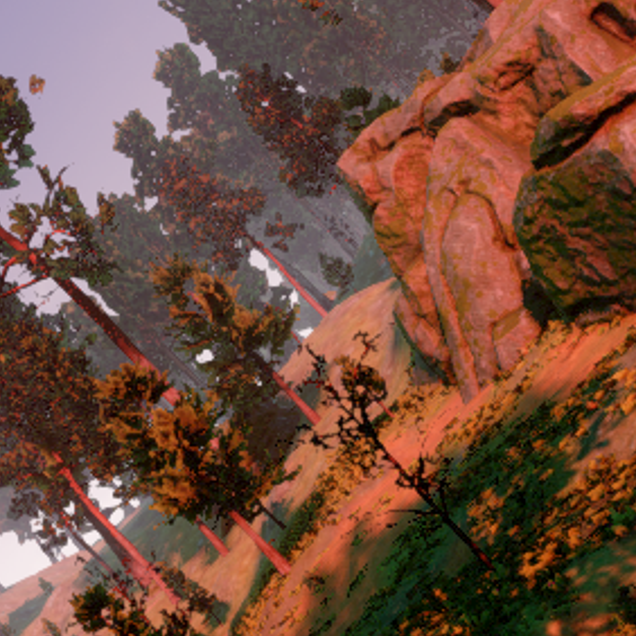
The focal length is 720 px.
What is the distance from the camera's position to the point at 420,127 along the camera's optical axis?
3538 centimetres

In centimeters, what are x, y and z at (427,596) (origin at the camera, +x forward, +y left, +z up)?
(1590, -237, -623)

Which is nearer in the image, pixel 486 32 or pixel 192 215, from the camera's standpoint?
pixel 486 32

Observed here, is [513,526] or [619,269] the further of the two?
[619,269]

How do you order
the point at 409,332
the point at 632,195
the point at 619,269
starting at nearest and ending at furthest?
the point at 632,195 → the point at 619,269 → the point at 409,332

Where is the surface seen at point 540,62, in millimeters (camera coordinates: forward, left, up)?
(30634, -7505, 8758)

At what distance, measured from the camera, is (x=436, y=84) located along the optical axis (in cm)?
3544

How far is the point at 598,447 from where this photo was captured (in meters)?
14.7

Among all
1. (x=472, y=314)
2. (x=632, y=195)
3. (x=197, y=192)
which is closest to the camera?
(x=632, y=195)

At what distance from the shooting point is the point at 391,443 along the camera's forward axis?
31.1 m

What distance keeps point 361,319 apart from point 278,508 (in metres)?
21.1

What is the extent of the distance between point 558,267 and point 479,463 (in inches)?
227

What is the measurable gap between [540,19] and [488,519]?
20.5 m

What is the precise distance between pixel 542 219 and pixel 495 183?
7564 mm

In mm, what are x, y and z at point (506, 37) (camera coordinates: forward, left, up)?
(32274, -6636, 10208)

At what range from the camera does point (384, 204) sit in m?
35.2

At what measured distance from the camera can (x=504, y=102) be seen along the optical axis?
3157 cm

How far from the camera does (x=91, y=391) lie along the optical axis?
54.1 meters

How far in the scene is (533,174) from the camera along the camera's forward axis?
2138 cm

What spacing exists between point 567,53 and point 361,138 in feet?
34.5

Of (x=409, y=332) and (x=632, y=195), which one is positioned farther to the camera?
(x=409, y=332)

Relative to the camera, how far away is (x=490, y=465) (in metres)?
18.7

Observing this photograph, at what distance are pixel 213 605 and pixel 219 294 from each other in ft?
70.0
